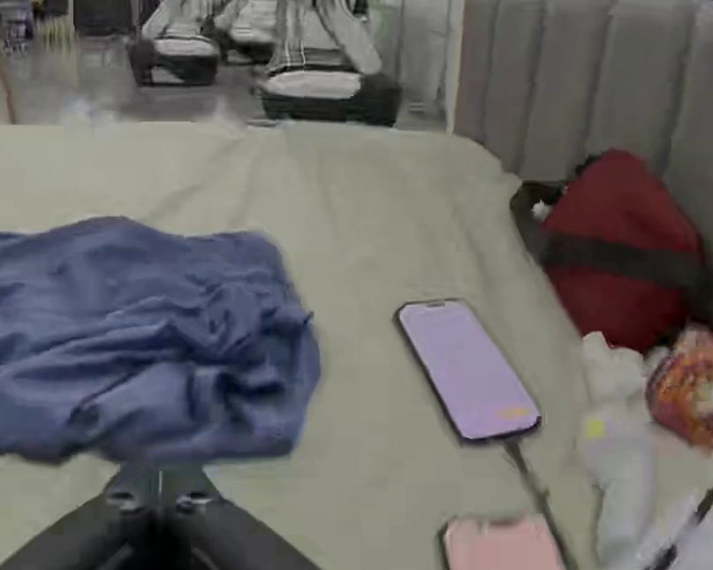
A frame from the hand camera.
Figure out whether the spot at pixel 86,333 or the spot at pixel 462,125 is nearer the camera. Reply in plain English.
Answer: The closer one is the spot at pixel 86,333.
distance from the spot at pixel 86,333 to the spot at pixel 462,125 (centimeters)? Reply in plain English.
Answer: Looks like 94.4 centimetres.
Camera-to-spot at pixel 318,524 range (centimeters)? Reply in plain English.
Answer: Close to 28.5 centimetres.
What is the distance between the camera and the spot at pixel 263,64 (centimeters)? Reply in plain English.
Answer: It's about 455.1 centimetres away.
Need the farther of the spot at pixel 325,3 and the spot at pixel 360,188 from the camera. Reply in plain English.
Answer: The spot at pixel 325,3, it's more distant.
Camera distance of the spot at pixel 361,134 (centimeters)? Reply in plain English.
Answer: Looks like 103.5 centimetres.
